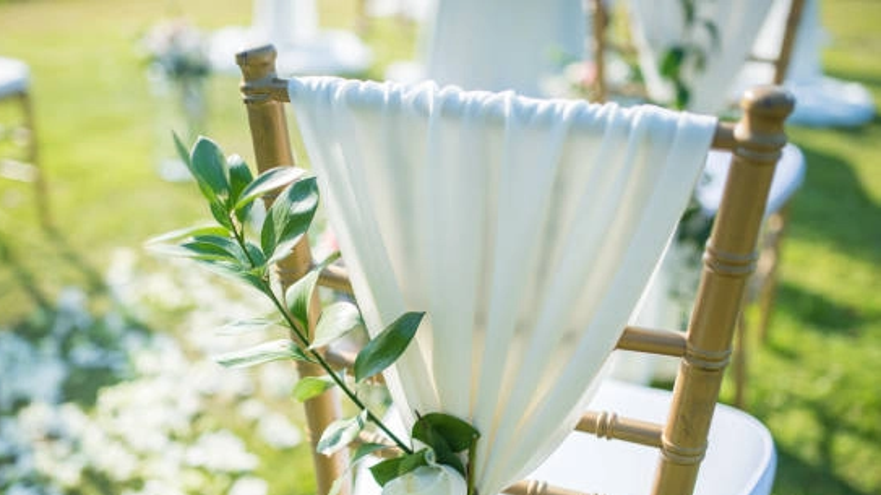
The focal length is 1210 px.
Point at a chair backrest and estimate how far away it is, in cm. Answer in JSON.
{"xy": [687, 344], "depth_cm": 92.6}
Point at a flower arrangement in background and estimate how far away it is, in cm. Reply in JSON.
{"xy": [176, 86], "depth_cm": 300.5}
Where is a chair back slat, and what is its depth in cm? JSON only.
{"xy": [708, 352], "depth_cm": 91.5}
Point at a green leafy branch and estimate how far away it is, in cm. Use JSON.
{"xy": [367, 365], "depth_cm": 96.4}
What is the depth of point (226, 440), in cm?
198.9
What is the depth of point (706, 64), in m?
1.770
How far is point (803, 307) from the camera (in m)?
2.374
